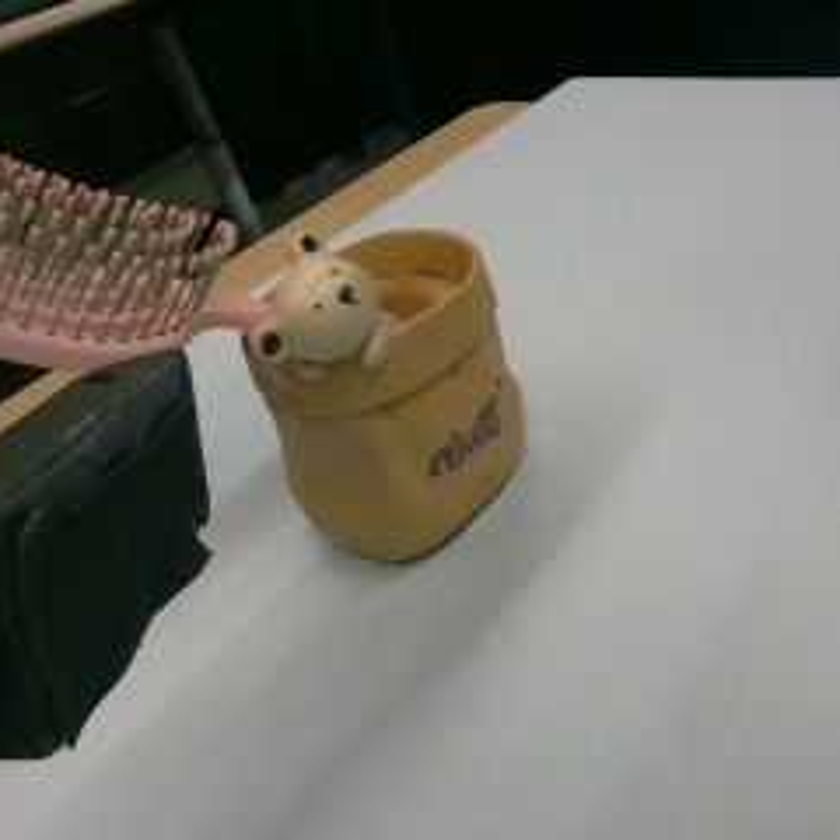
Along its longest axis, the cup at column 397, row 421 measures 4.1 in.
The depth at the cup at column 397, row 421 is 8.4 in.
The cup at column 397, row 421 is approximately 2.9 in in width.
